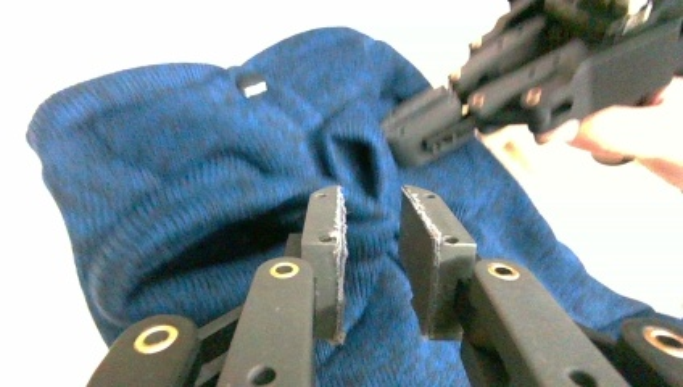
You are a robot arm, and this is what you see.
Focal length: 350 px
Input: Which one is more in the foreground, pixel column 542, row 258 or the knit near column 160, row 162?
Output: the knit near column 160, row 162
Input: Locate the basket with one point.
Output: no basket in this image
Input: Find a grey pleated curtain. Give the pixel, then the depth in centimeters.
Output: not in the image
